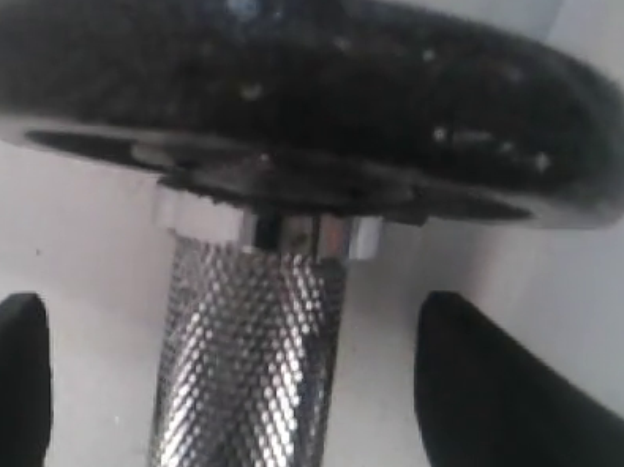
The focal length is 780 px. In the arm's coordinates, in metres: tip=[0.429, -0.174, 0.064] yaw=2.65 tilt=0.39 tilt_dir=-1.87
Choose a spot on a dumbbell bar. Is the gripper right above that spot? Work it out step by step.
Dumbbell bar: pixel (242, 431)
Spot straight below the gripper: (233, 348)
Error right in the image ≈ 0.002 m
Error up in the image ≈ -0.007 m
Image right, in the arm's axes = (cos(yaw), sin(yaw)) = (cos(2.65), sin(2.65)) = (-0.882, 0.472)
Image up, in the arm's axes = (-sin(yaw), cos(yaw)) = (-0.472, -0.882)
Move = error right × image right + error up × image up = 0.002 × (-0.882, 0.472) + (-0.007) × (-0.472, -0.882) = (0.002, 0.007) m
Goal = tip + move = (0.429, -0.174) + (0.002, 0.007) = (0.431, -0.167) m
Length of the move = √(0.002² + 0.007²) = 0.007 m
Lined up (within 0.02 m)? 0.007 < 0.02, so yes
